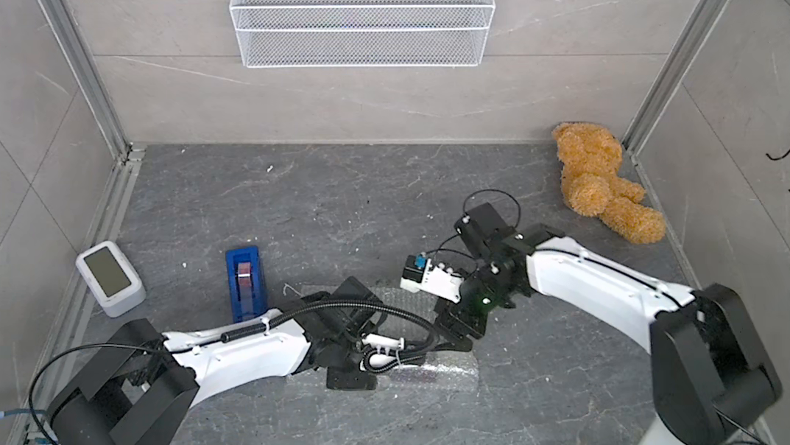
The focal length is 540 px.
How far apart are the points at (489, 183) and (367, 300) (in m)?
0.558
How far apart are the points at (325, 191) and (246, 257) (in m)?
0.257
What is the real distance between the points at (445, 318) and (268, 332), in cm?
31.0
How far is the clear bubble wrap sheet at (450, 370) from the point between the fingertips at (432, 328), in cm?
6.9
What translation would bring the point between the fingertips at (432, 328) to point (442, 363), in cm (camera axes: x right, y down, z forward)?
1.2, 4.7, -2.9
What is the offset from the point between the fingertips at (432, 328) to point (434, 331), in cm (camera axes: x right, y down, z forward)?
-0.9, -1.5, -7.6
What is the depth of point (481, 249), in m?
0.739
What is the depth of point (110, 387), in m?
0.487
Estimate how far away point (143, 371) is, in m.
0.499
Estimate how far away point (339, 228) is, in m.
1.094
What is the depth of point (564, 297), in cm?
62.0
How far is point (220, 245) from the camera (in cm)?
106.2
